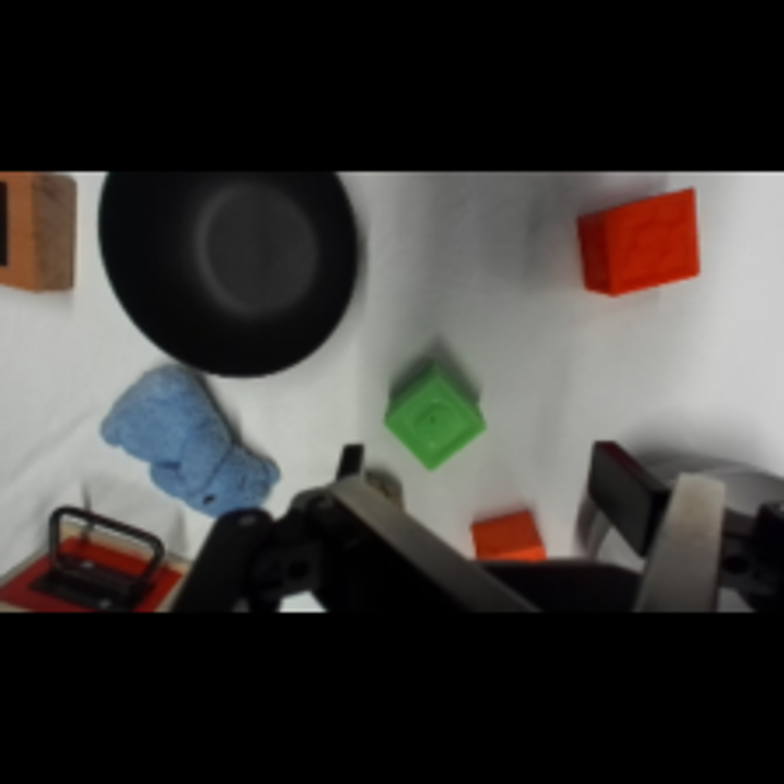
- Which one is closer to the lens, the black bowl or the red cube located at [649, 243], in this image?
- the red cube
